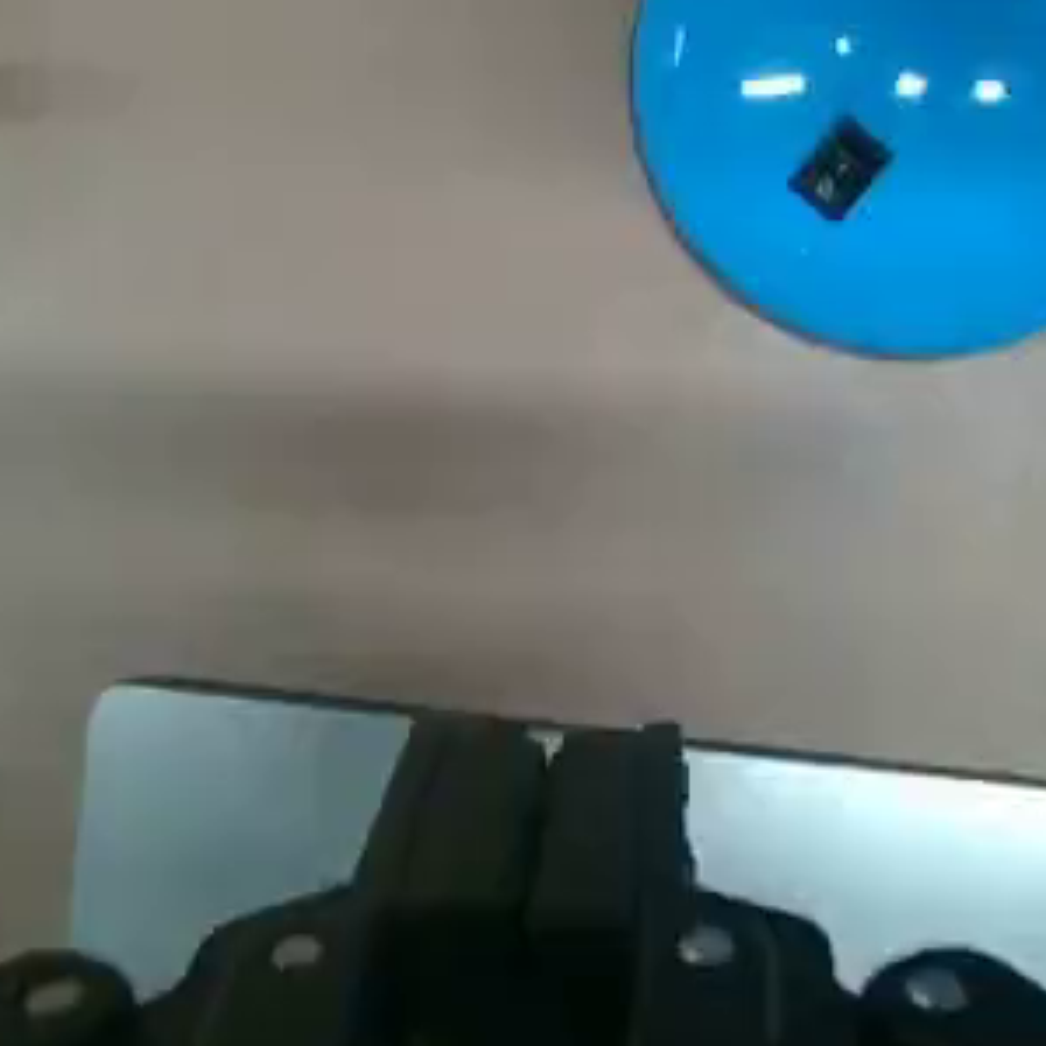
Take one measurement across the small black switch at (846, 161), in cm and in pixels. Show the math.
True size ≈ 2.1 cm
Edges: (808, 205), (871, 134)
Size in the image = √((871 - 808)² + (205 - 134)²) = 95 px
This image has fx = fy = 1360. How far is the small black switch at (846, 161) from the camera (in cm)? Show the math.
Distance = focal length × true size / size in the image = 1360 × 2.1 / 95 = 30.1 cm
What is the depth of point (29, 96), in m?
0.346
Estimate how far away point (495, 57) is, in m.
0.342
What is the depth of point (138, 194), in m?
0.344
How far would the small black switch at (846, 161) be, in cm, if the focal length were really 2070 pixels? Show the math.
Distance = focal length × true size / size in the image = 2070 × 2.1 / 95 = 45.8 cm
